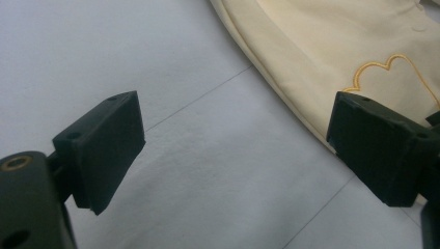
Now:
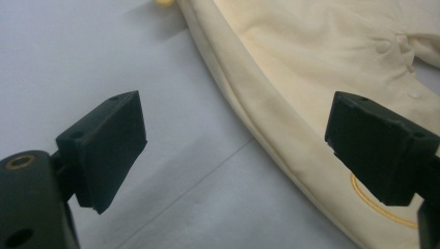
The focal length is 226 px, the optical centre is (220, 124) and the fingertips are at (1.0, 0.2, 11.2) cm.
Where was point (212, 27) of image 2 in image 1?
out of view
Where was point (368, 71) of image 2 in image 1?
[375, 6]
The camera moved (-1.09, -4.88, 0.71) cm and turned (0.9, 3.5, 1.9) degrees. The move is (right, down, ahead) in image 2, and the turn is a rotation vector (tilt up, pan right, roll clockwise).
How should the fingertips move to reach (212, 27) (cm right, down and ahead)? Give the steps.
Match in image 1: out of view, so can't triangulate
Depth by eye ≈ 15.9 cm
Right of the camera = (x - centre x) * depth / focal length = (212 - 220) * 15.9 / 226 = -0.6 cm
Down from the camera = (y - centre y) * depth / focal length = (27 - 124) * 15.9 / 226 = -6.8 cm
Offset = (right, down, depth) - fingertips = (-0.6, -6.8, 15.9) - (1.0, 0.2, 11.2) = (-1.6, -7.0, 4.7) cm
Between the fingers? no
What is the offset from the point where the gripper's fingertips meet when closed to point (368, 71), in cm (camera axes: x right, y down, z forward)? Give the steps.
Match in image 1: (375, 6)
Lens distortion: small
With the camera's turn undone = (375, 6) rotated by (-0.9, -3.5, -1.9) degrees = (351, 10)
Disparity in y = 10 - 71 = -61 px
Pixels from centre = 10 - 124 = -114 px
Depth = (focal length * move down - pixels from centre * move ahead) / disparity = (226 * (-4.88) - (-114) * 0.71) / (-61) = (-1102.88 - (-80.94)) / (-61) = -1021.94 / (-61) = 16.8 cm
Right of the camera ≈ 11.2 cm
Down from the camera ≈ -4.0 cm
Offset = (right, down, depth) - fingertips = (11.2, -4.0, 16.8) - (1.0, 0.2, 11.2) = (10.2, -4.2, 5.6) cm
Between the fingers? no
